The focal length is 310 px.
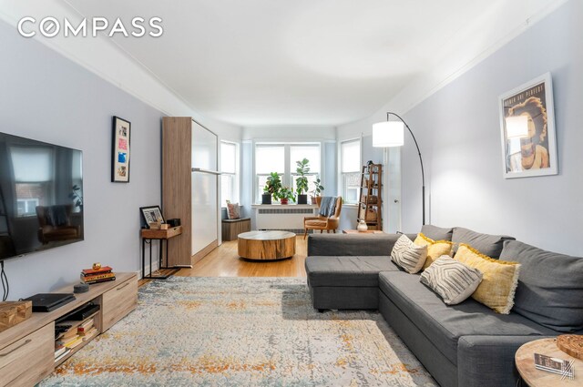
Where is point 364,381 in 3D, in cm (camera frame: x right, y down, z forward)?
(43, 112, 181)

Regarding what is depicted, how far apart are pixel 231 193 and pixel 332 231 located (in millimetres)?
2538

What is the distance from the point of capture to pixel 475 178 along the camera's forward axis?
2.86 metres

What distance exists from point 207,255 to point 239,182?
250 cm

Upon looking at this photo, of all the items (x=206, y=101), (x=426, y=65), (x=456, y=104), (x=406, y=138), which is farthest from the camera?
(x=206, y=101)

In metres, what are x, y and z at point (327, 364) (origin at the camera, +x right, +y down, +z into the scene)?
(0.23, 1.11, 1.99)

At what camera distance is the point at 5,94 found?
2.08 meters

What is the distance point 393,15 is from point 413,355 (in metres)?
2.77

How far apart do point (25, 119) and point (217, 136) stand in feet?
12.4

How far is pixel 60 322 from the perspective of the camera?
7.02 ft

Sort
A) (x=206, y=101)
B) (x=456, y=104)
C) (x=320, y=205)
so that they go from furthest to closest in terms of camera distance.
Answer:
(x=320, y=205), (x=206, y=101), (x=456, y=104)

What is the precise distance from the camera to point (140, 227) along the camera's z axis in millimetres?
3998

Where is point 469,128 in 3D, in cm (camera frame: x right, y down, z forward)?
(171, -62, 294)

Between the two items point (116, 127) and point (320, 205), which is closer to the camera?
point (116, 127)

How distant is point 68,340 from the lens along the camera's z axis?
6.96 ft

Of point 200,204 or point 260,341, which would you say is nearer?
point 260,341

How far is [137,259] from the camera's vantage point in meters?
3.90

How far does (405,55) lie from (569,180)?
2.28 meters

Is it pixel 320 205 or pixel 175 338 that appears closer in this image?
pixel 175 338

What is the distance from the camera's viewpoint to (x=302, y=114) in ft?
20.5

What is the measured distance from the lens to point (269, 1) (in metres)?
2.54

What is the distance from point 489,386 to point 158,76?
4569mm

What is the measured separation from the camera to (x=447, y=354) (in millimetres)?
1617
